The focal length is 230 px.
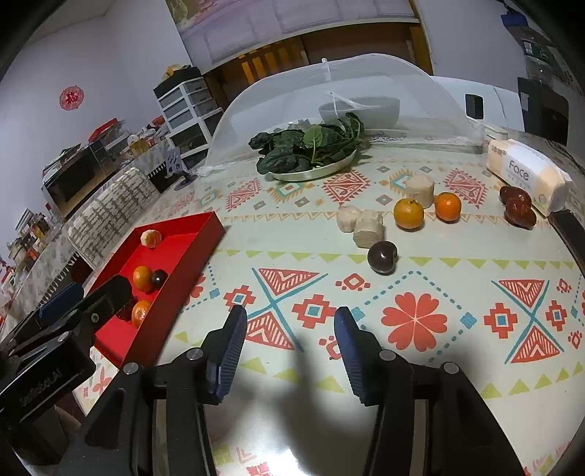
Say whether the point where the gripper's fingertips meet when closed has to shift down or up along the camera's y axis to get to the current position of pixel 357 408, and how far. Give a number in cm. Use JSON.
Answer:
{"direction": "down", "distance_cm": 6.7}

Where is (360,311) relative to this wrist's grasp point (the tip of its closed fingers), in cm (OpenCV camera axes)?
(5.7, 1.1, 4.2)

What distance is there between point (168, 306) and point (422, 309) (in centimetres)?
24.7

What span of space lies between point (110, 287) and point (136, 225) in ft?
1.670

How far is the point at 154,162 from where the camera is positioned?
4.358ft

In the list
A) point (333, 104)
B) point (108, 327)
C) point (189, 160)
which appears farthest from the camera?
point (189, 160)

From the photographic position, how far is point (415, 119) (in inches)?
12.97

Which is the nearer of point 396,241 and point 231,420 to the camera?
point 231,420

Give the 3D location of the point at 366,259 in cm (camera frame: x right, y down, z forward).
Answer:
(7.5, 0.7, 20.7)

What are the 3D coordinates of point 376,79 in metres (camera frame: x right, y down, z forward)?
(0.195, -0.386, 0.361)

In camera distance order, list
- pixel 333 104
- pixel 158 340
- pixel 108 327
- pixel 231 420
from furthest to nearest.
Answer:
1. pixel 333 104
2. pixel 108 327
3. pixel 158 340
4. pixel 231 420

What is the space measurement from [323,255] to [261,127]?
0.454 metres

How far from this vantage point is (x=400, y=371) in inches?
2.51

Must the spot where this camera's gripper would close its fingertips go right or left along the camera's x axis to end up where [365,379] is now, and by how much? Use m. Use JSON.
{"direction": "right", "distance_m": 0.026}

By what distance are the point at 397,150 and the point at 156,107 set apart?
2077 millimetres

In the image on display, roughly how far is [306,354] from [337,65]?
578 mm

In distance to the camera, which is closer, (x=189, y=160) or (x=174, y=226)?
(x=174, y=226)

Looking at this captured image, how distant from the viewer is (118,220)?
63.1 centimetres

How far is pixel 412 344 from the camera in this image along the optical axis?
0.448ft

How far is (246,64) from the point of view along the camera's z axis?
47.31 inches

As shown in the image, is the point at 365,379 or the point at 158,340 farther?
the point at 158,340

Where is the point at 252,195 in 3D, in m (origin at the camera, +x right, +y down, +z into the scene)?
(-0.063, -0.099, 0.375)

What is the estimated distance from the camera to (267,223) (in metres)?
0.299

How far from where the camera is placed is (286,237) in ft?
0.869

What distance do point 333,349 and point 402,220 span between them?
0.142 meters

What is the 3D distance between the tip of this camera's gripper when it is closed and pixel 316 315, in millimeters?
60

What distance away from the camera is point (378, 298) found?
0.174 m
